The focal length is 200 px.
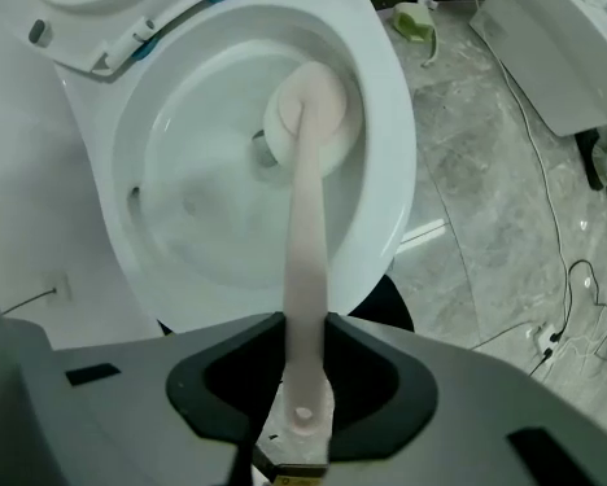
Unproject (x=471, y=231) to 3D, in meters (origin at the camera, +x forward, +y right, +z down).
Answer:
(0.448, 0.470, -0.022)

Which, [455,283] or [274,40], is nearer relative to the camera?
[274,40]

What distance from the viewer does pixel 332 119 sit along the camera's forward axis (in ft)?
0.503

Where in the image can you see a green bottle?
(418, 18)

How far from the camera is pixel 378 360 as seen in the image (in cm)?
6.7

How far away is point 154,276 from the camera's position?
19.2 centimetres

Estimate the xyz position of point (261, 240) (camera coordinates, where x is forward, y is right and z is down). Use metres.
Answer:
(0.261, -0.057, -0.003)

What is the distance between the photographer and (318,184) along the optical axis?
12.7 cm

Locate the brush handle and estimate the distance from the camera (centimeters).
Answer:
[301,340], 10.8 centimeters

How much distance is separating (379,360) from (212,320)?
15.6cm

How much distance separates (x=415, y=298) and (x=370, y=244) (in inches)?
19.37

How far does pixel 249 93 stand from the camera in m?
0.263

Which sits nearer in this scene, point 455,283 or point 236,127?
point 236,127

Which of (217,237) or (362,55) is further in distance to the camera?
(217,237)

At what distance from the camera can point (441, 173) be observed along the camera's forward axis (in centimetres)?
44.4

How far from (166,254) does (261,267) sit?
0.445 ft

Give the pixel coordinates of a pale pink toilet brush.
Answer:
(306,202)

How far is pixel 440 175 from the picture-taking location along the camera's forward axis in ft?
1.463

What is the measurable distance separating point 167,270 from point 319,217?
211mm

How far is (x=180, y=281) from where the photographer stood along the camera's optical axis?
0.218m
